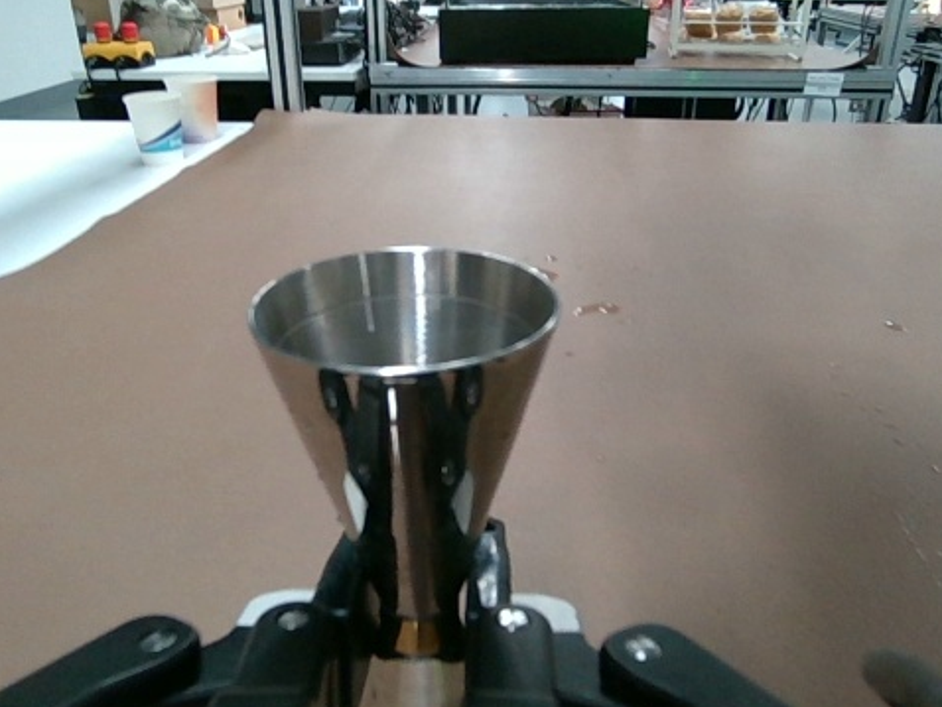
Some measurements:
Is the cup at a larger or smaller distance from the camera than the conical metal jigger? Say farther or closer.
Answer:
farther
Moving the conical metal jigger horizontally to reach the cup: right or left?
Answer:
left
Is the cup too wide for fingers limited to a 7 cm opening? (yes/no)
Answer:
no
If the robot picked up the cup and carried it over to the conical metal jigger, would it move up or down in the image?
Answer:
down
